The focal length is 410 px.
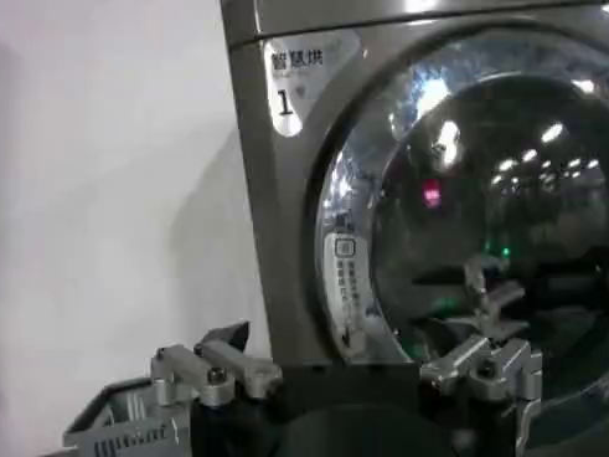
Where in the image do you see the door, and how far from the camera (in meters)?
[521, 188], 0.556 meters

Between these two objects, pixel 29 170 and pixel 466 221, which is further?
pixel 29 170

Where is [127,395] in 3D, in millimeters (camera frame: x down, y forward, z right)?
(340, 844, -361)

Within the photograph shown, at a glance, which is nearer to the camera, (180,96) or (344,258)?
(344,258)

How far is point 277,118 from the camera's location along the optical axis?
51.9cm

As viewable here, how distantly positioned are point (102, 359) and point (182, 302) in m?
0.251

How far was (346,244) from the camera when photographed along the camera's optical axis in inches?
20.33

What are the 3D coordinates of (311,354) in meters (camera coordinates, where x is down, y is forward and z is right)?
(0.164, 0.533, 0.010)

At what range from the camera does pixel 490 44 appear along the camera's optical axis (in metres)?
0.515

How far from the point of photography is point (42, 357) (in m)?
1.060

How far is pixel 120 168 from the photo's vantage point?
1071mm

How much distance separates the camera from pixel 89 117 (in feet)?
3.555

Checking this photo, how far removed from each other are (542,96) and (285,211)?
14.61 inches

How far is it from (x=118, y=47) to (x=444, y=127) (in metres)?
0.934

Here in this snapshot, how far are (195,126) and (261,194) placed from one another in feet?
2.034

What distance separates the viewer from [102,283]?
1.058 meters

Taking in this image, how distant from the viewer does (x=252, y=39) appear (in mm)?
522
